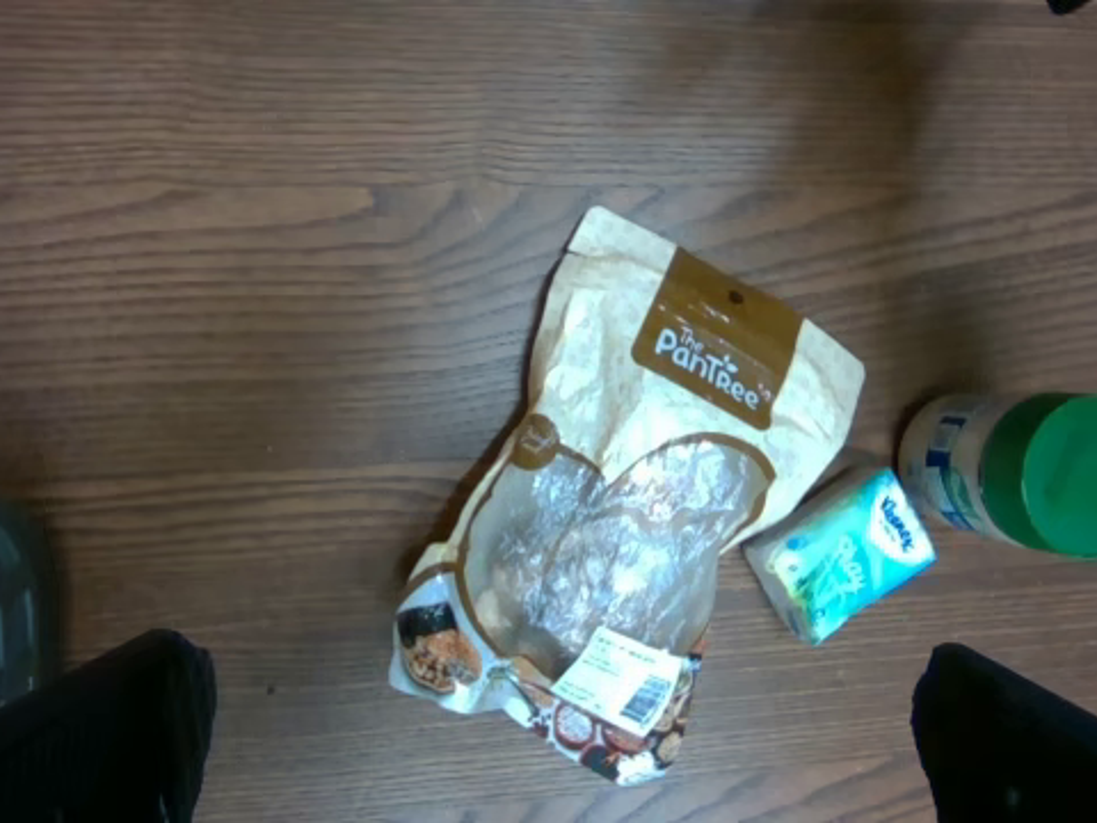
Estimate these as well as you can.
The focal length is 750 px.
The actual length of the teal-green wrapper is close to 0.076 m.
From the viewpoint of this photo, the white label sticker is 0.306 m away.
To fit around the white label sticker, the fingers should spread 0.042 m.
